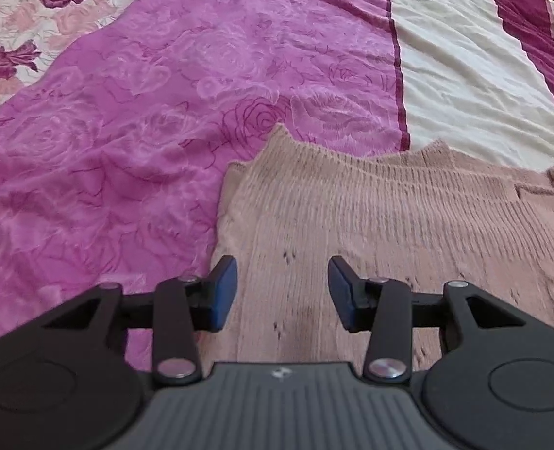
**quick q: the spot at pixel (388, 236) under 40cm from the cam?**
yep

**quick q: the spot at pixel (421, 156) under 20cm from the cam?**
nope

**quick q: the small pale emblem at pixel (277, 373) under 9cm from the cam?**
yep

**quick q: the spot at pixel (214, 168) under 10cm from the cam?**
nope

**quick q: the spot at pixel (546, 83) under 19cm from the cam?**
nope

**quick q: the spot at pixel (109, 7) under 80cm from the cam?**
yep

